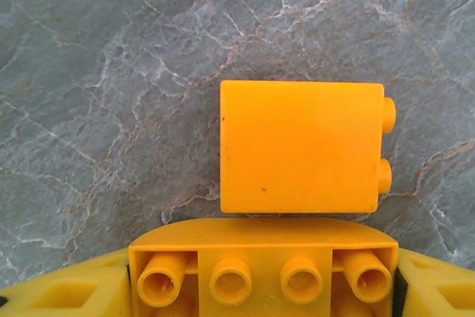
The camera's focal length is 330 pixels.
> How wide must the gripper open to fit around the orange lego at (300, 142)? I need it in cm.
3.8
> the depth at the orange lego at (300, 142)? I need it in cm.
7.6
